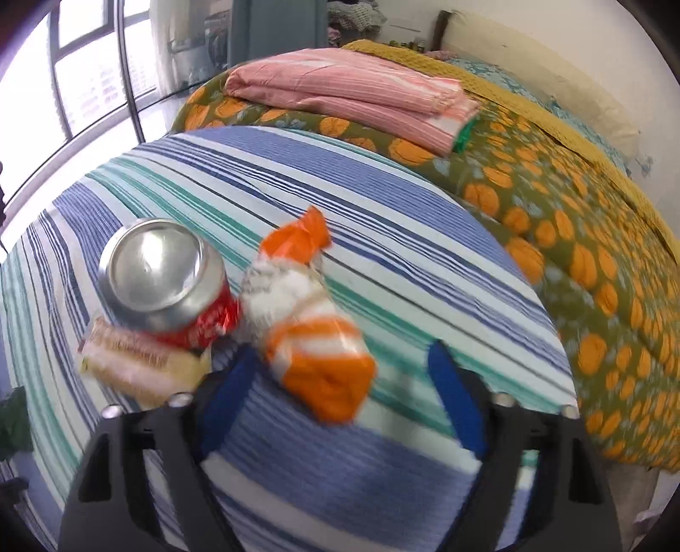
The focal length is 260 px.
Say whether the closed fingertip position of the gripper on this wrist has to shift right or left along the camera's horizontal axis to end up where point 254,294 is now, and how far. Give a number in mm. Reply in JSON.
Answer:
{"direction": "left", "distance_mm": 40}

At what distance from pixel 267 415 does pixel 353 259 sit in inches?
4.21

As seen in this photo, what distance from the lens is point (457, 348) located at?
0.141m

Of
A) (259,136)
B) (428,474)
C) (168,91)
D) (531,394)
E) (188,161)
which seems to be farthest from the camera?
(168,91)

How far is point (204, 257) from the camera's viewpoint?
0.351ft

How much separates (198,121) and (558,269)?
0.512m

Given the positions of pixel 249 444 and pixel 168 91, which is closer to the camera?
pixel 249 444

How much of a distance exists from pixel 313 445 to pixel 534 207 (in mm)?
292

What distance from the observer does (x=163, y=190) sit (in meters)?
0.193

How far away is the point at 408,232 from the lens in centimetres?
19.0

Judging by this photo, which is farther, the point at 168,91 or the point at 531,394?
the point at 168,91

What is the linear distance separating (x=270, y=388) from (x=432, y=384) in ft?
0.277

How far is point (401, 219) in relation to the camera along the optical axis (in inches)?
7.76

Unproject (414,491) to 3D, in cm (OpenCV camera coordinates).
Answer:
(3.7, 10.3, 9.4)

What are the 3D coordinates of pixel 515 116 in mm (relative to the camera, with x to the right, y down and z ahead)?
(478, -448, 482)

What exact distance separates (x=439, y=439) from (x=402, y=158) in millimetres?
253

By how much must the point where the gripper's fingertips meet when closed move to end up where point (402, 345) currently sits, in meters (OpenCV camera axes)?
(0.034, -0.001, 0.010)

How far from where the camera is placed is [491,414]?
0.214 feet

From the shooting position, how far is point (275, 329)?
105mm

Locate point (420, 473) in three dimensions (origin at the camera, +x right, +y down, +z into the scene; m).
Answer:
(0.040, 0.095, 0.100)

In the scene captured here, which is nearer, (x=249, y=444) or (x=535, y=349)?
(x=249, y=444)

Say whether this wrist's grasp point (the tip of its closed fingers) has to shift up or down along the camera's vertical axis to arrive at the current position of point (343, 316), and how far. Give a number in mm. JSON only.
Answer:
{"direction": "up", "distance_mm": 22}

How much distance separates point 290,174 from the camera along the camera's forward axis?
0.216 m

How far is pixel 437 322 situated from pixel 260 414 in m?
0.112

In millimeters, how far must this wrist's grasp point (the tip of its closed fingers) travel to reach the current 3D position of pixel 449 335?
67

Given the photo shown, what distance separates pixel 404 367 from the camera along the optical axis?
0.132 m

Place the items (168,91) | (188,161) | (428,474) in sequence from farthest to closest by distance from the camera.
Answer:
1. (168,91)
2. (188,161)
3. (428,474)
